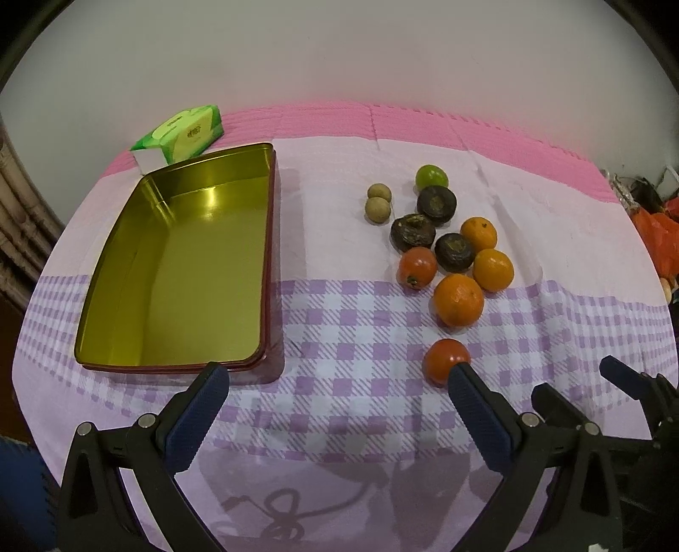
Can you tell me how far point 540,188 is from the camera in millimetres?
297

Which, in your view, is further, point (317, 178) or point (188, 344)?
point (317, 178)

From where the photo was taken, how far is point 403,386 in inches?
6.55

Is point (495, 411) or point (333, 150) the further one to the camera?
point (333, 150)

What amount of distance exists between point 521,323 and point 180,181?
0.39 meters

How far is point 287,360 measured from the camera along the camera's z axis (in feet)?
0.58

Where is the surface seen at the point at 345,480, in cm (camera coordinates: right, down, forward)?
(0.5, 12.3, 13.4)

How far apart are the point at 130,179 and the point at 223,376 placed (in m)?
0.44

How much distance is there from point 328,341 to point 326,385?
3.2 cm

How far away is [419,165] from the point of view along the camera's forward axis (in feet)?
0.97

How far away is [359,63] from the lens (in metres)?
0.33

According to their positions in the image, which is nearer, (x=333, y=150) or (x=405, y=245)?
(x=405, y=245)

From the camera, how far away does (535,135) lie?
0.38 metres

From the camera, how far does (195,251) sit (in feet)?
0.74

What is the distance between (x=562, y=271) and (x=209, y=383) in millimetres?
336

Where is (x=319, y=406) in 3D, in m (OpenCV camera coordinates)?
(-0.012, 0.078, 0.159)

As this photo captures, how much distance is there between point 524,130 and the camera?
379 mm
